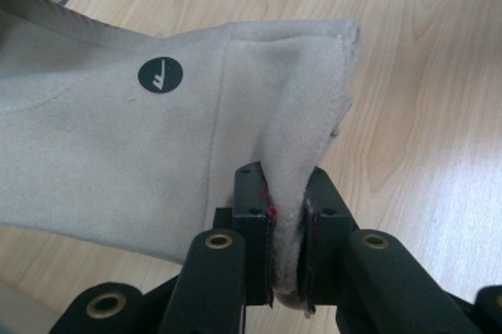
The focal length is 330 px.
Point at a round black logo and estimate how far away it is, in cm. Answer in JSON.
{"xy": [159, 75], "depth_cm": 14.7}
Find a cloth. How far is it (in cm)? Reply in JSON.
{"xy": [83, 155], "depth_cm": 12.8}
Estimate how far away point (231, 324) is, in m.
0.050
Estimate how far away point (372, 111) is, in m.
0.229
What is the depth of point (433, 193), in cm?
19.9
